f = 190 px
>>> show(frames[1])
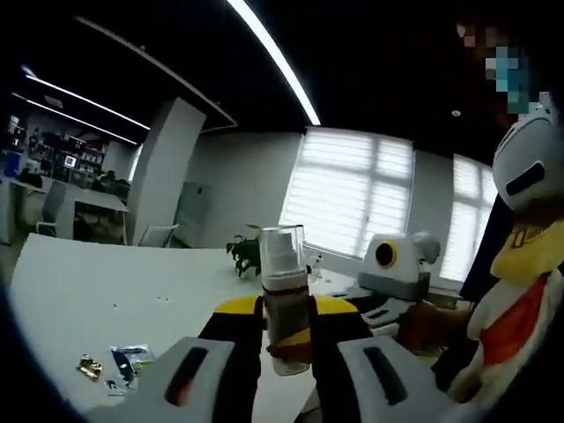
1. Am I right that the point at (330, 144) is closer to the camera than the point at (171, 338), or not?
nope
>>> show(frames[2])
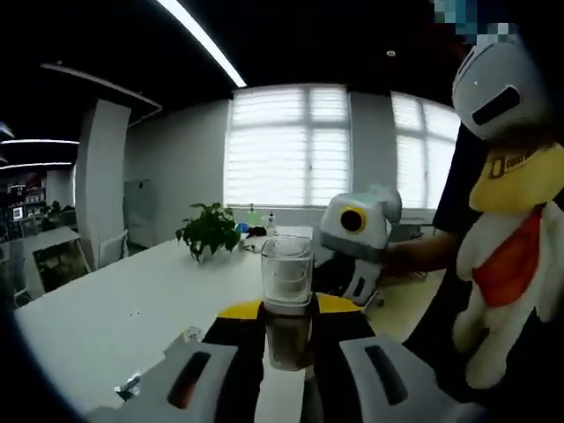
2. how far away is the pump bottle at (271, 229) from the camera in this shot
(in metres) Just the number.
1.65
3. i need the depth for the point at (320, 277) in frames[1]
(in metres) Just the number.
1.59
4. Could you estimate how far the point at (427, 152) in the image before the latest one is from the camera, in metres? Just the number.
2.05
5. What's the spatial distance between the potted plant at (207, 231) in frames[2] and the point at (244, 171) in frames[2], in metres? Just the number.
1.73
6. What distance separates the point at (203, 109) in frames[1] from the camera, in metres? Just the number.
2.99
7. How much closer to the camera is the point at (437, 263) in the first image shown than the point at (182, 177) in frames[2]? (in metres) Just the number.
0.79
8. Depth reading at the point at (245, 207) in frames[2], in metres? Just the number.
2.54
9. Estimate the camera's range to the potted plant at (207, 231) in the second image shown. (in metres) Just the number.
0.95
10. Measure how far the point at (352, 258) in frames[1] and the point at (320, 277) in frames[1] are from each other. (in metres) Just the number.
0.90
